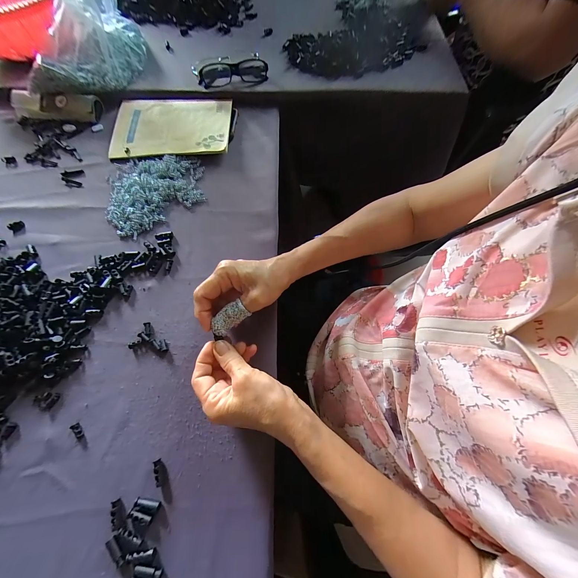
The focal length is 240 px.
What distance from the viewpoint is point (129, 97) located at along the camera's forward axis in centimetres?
47.8

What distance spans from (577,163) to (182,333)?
38.5cm

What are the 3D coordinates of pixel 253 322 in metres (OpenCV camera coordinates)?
(-0.045, 0.042, 0.309)

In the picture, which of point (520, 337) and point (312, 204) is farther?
point (312, 204)

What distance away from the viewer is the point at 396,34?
53.5 cm

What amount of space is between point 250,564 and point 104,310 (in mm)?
321

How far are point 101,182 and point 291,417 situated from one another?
47.3 centimetres

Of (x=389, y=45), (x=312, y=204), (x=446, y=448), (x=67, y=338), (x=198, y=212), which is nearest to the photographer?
(x=446, y=448)

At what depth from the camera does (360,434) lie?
27.0 centimetres

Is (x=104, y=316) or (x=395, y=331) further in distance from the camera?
(x=104, y=316)

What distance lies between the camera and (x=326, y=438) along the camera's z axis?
22.0 cm

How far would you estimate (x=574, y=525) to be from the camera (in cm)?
12.2

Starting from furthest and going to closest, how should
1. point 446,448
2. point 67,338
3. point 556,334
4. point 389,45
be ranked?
point 389,45 > point 67,338 > point 446,448 > point 556,334

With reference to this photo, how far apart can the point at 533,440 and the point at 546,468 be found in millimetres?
13

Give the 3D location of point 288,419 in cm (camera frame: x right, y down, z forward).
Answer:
(-0.1, 11.4, 21.3)

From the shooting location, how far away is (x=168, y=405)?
0.913ft

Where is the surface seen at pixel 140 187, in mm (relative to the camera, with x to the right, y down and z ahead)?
(-233, -160, 383)

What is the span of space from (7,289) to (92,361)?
0.506 feet

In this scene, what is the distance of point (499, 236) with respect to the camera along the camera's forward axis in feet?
0.613

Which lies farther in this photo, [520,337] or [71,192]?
[71,192]

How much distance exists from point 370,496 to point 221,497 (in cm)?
14.7

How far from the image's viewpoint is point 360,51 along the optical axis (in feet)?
1.663

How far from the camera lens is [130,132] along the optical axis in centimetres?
43.9
